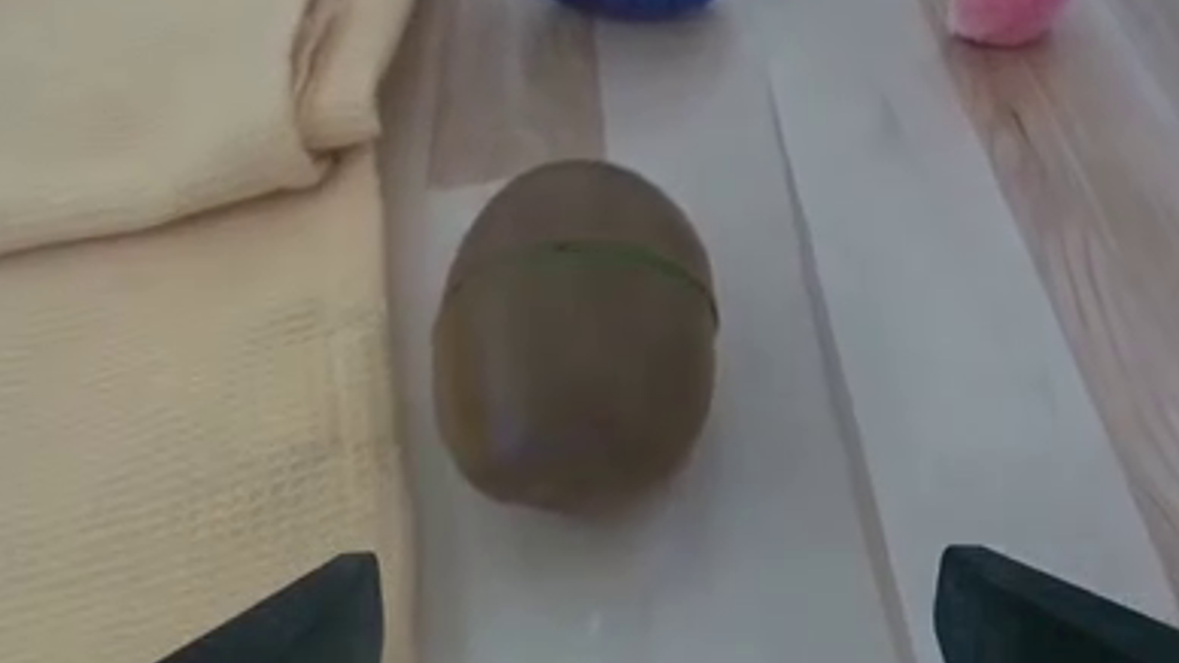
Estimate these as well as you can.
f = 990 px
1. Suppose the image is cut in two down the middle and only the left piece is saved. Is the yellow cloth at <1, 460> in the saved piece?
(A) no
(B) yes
(B)
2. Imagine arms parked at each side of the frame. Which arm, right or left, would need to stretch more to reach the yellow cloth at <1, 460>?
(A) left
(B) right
(B)
